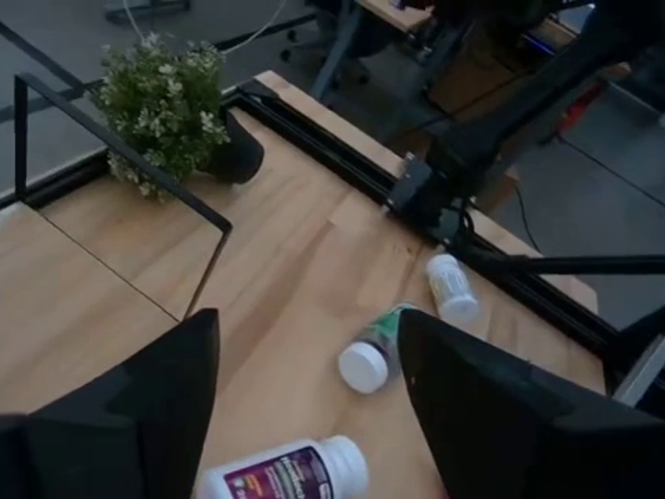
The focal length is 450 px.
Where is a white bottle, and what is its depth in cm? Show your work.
Pixel: (453, 289)
Edge pixels: (435, 300), (470, 284)
Size in pixels = √((470 - 435)² + (300 - 284)²) = 38 px
Actual size ≈ 5.0 cm
Distance from the camera = focal length × actual size / size in pixels = 450 × 5.0 / 38 = 59.2 cm
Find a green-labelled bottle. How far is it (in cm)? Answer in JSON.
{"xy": [371, 356], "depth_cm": 45.2}
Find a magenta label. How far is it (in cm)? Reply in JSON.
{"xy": [281, 473], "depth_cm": 33.4}
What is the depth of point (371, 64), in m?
3.494
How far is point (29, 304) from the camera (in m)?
0.362
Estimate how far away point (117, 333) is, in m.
0.375
